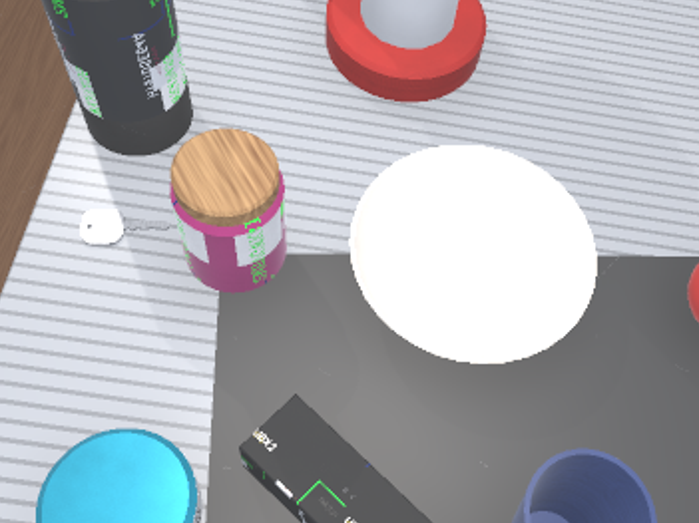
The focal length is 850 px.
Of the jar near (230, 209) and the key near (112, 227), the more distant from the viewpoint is the key.
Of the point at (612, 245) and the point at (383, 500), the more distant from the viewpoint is the point at (612, 245).
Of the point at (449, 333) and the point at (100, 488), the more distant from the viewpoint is the point at (449, 333).
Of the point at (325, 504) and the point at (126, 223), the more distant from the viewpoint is the point at (126, 223).
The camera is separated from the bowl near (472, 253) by 23.4 inches.
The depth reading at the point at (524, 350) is 20.7 inches.
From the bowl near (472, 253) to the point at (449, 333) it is 2.6 inches.
